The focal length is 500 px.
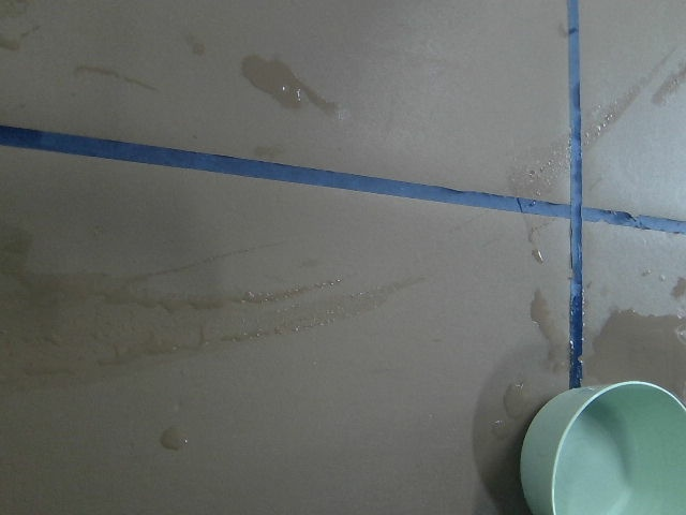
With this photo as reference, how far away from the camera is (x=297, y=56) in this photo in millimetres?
300

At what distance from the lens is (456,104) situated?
33.1 centimetres

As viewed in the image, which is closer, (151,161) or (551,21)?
(151,161)

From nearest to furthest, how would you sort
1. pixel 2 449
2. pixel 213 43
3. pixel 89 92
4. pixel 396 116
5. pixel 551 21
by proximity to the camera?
pixel 2 449
pixel 89 92
pixel 213 43
pixel 396 116
pixel 551 21

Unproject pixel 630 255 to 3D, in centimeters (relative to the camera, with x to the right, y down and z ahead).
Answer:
(21.1, -0.3, 36.5)

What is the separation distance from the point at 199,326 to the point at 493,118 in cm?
23.4

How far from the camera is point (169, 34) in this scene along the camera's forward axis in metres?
0.28

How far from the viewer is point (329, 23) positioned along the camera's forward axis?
1.011 ft

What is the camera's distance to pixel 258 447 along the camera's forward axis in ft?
0.90

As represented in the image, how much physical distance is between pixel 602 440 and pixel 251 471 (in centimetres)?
23.7

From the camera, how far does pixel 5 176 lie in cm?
24.8

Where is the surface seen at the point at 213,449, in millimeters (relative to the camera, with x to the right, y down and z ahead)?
(-69, 101, 267)

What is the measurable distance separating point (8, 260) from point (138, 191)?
7.0cm

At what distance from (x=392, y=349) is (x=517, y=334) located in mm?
90

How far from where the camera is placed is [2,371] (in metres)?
0.24

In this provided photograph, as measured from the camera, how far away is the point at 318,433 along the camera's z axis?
285mm

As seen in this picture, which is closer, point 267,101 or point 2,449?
point 2,449

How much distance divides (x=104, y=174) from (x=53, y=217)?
0.03 metres

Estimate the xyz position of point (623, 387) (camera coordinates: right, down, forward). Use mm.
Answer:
(174, 79, 309)

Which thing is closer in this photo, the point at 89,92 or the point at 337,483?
the point at 89,92

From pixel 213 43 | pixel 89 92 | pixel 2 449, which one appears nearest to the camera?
pixel 2 449

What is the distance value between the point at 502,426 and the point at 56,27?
0.35 m

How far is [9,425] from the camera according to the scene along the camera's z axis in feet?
0.79
